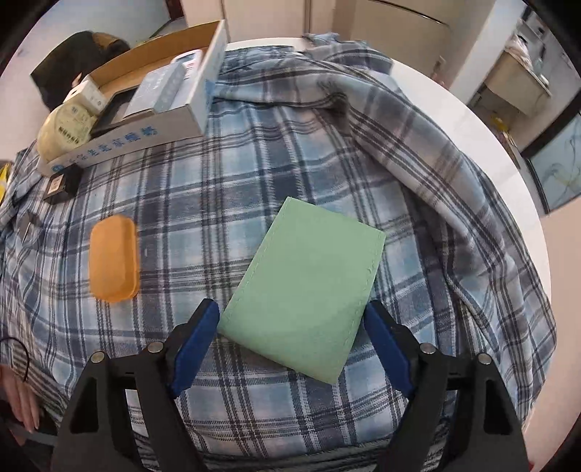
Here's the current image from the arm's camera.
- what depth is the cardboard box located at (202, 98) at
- 0.147 m
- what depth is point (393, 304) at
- 0.127 m
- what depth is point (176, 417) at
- 0.041 m
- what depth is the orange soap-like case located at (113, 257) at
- 0.116 m
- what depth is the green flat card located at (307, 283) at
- 0.120 m
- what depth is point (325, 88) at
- 0.138 m
